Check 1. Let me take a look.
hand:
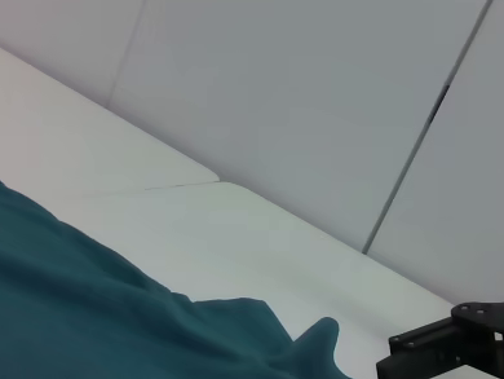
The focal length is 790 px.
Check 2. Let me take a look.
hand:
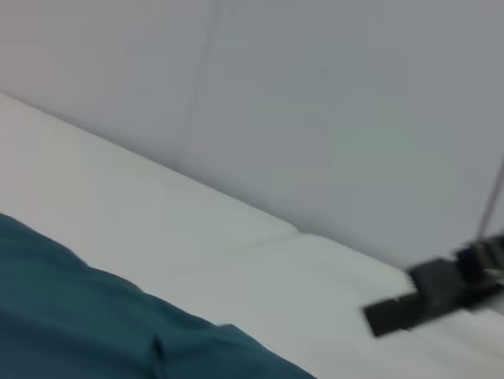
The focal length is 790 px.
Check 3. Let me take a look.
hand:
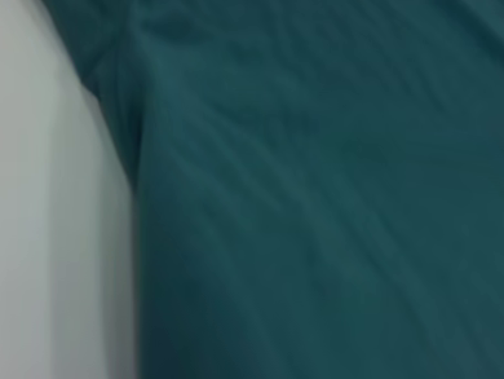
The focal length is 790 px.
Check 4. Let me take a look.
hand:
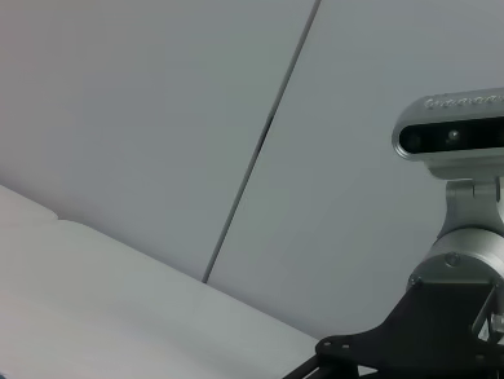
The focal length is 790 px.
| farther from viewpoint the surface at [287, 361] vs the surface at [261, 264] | the surface at [261, 264] |
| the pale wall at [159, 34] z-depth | 904mm |
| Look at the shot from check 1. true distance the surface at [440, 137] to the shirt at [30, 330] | 534mm |
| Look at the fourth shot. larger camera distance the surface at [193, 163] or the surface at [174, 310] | the surface at [193, 163] |
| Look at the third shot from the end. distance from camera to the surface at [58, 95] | 1082mm |
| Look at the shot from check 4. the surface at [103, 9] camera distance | 920mm |
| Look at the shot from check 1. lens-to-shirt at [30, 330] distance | 440mm |
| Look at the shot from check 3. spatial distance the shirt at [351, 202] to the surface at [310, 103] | 64mm |
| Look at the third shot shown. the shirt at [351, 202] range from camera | 321mm |
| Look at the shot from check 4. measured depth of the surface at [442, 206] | 833mm |
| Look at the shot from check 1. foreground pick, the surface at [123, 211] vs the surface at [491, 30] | the surface at [123, 211] |
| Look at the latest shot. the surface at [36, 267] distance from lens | 721mm |
